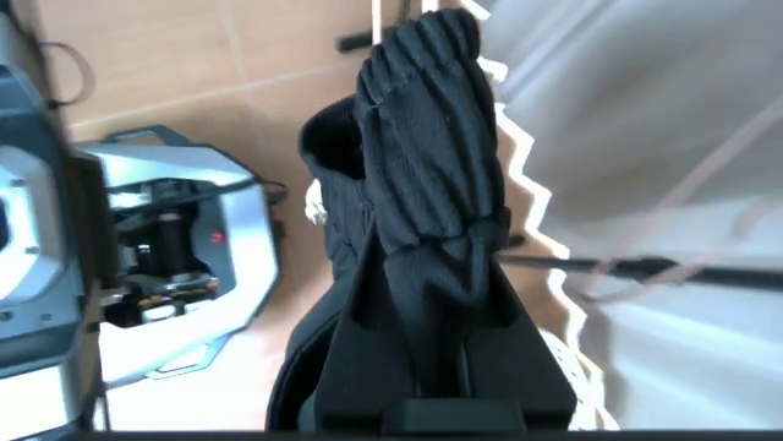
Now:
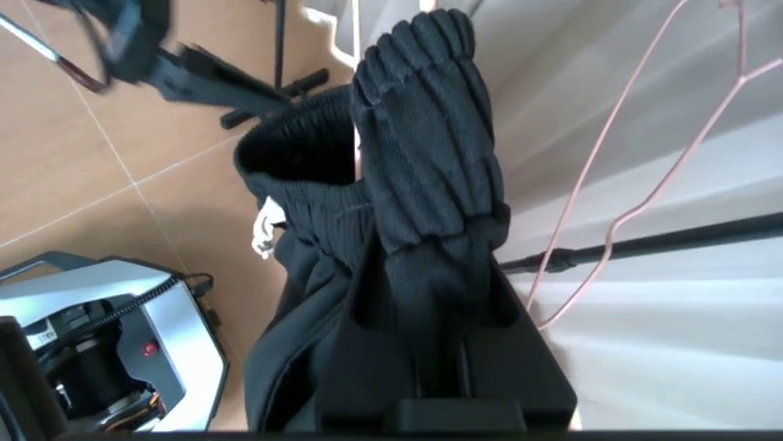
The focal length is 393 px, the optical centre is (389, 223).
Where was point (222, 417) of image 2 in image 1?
[266, 320]
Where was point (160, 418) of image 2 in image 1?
[212, 300]
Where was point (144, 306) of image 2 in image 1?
[222, 197]
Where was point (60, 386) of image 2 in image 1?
[142, 245]
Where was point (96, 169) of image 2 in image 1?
[215, 63]
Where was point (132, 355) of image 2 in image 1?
[202, 238]
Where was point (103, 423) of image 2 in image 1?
[167, 288]
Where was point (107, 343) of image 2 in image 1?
[185, 220]
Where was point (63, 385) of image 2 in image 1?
[144, 244]
